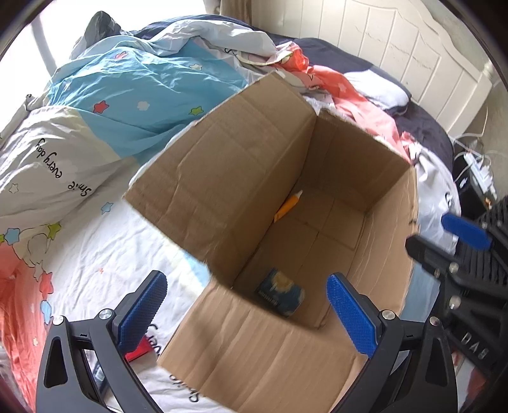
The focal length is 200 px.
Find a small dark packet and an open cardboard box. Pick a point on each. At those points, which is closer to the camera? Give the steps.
Small dark packet: pixel (281, 295), depth ≈ 25.3 cm
Open cardboard box: pixel (223, 152), depth ≈ 15.9 cm
Compare the depths: 15.9 < 25.3
Closer: open cardboard box
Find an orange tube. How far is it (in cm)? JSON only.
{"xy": [287, 205], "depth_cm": 32.0}
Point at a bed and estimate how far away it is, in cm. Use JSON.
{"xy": [95, 254], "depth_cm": 30.9}
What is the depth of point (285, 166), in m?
0.213
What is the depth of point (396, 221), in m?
0.201
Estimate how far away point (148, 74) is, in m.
0.294
